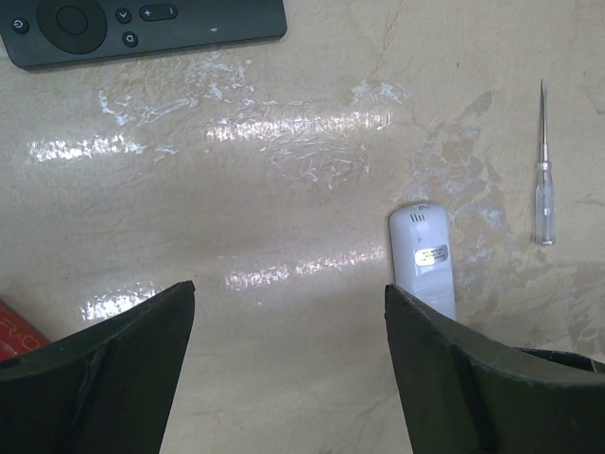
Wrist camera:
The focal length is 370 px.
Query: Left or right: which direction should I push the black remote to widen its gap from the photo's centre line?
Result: Left.
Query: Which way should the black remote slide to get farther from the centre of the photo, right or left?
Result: Left.
